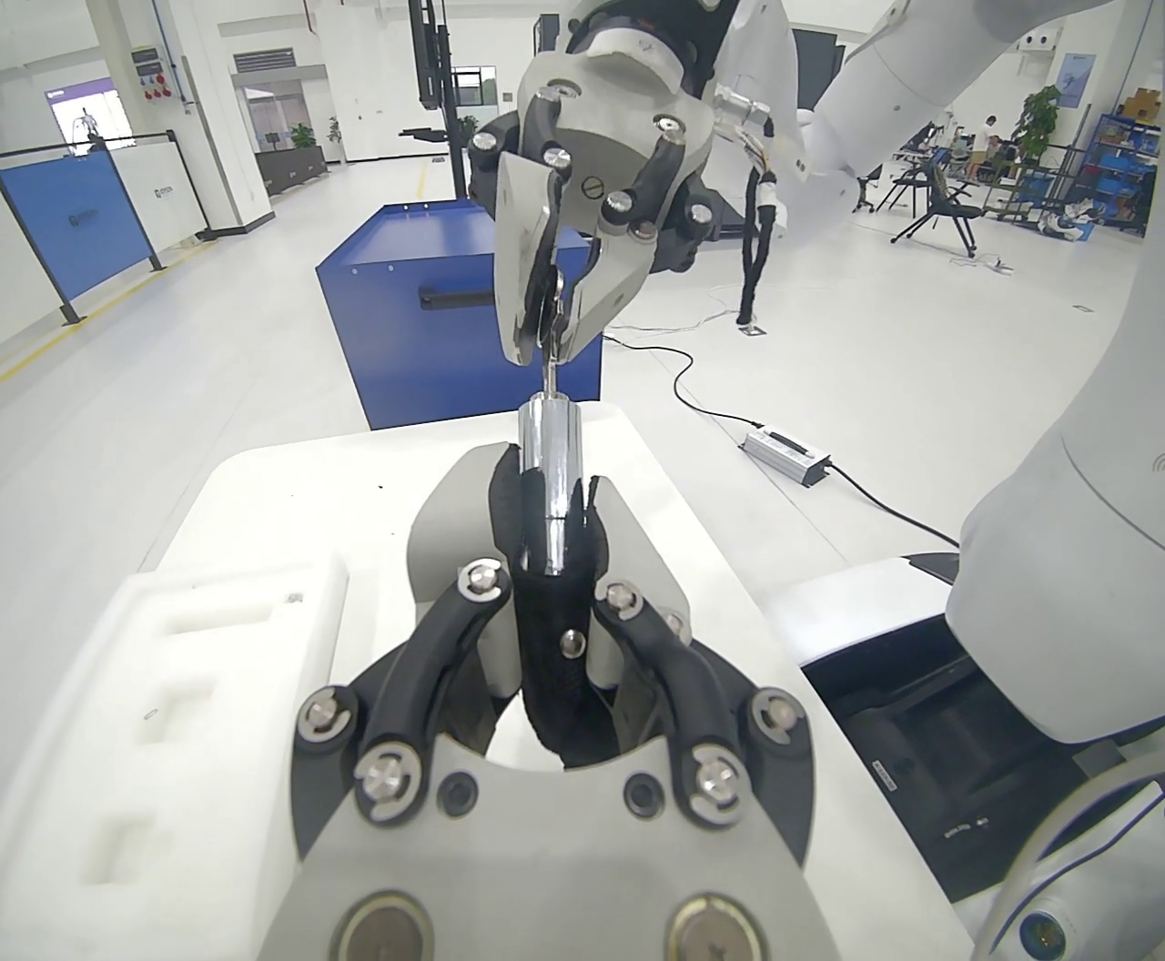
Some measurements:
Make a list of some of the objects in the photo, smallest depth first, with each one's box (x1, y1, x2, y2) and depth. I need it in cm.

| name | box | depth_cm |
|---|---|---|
| white foam tray | [0, 558, 348, 961] | 24.9 |
| blue metal cabinet | [317, 200, 602, 430] | 61.4 |
| silver power adapter | [741, 426, 829, 488] | 140.2 |
| black chair | [890, 163, 984, 258] | 385.4 |
| black chair | [875, 164, 928, 217] | 430.5 |
| green potted plant | [289, 124, 317, 148] | 558.9 |

